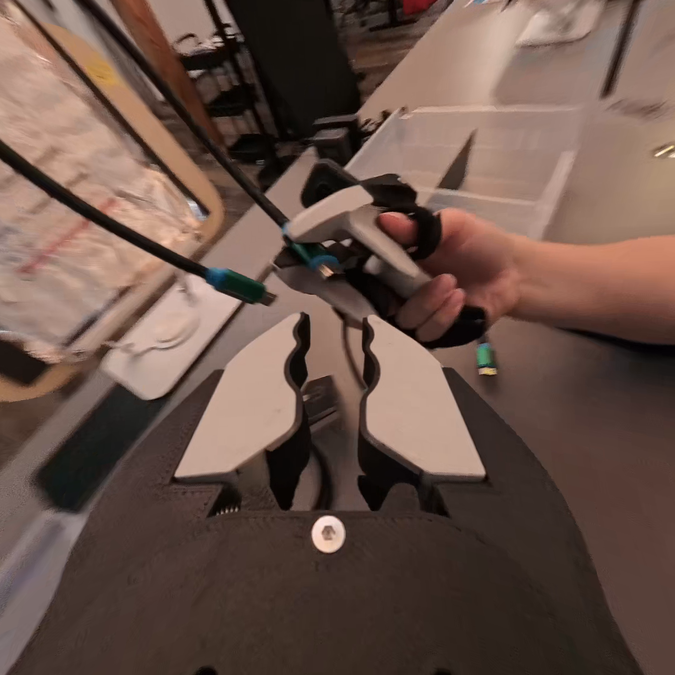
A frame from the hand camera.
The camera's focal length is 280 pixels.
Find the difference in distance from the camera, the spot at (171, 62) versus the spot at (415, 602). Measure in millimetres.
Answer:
2139 mm
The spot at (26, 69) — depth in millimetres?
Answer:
264 mm
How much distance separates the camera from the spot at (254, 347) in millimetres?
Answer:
104 mm
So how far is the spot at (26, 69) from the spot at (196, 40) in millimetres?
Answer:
2453 mm
